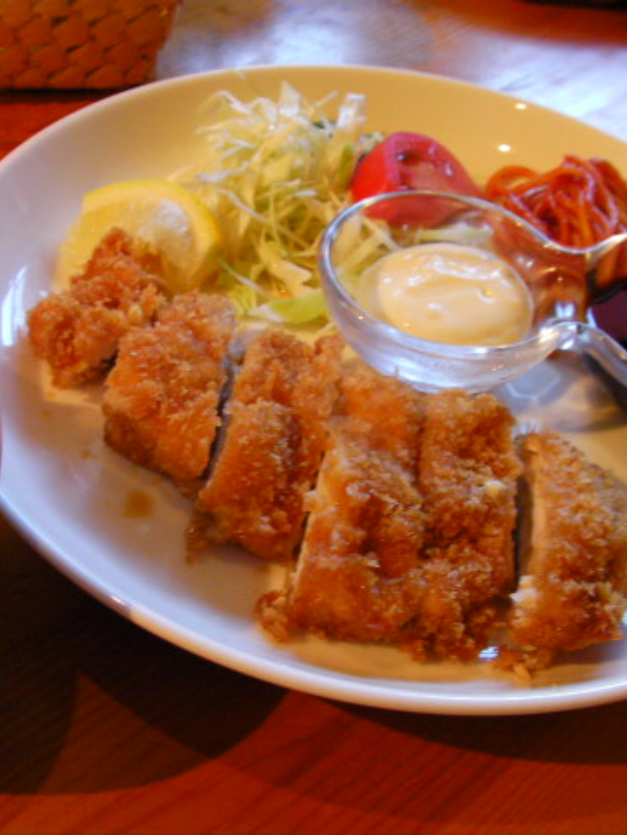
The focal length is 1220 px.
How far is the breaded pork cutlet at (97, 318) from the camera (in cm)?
36.4
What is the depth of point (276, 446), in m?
0.321
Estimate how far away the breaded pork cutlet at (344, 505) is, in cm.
31.6
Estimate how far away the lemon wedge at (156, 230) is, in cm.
37.7
